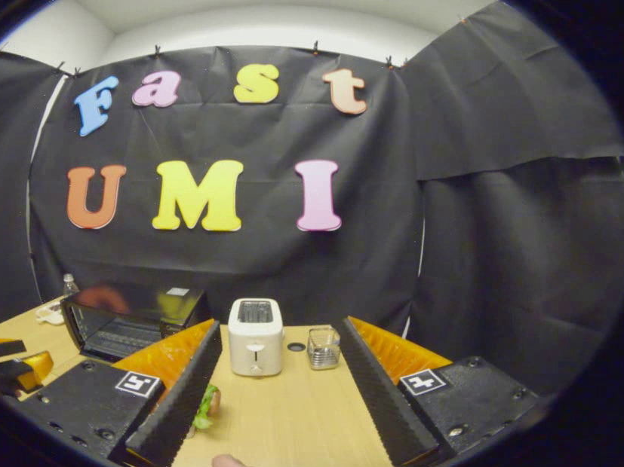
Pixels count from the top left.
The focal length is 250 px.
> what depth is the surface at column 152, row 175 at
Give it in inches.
30 in.
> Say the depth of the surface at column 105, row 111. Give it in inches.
25 in.
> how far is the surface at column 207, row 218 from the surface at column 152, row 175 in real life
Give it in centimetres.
30 cm.
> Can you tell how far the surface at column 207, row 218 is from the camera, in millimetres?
839 mm.
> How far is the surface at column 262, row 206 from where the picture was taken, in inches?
35 in.
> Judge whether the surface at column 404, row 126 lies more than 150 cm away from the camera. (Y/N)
N.
